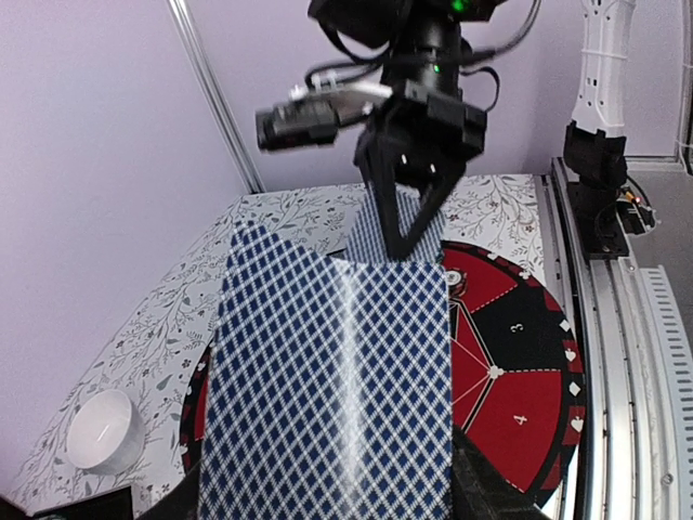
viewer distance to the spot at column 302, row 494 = 2.5 inches
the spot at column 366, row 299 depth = 3.8 inches
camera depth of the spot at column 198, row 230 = 31.9 inches
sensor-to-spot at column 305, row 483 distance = 2.6 inches
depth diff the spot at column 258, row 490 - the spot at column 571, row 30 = -16.9 inches
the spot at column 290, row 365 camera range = 3.1 inches
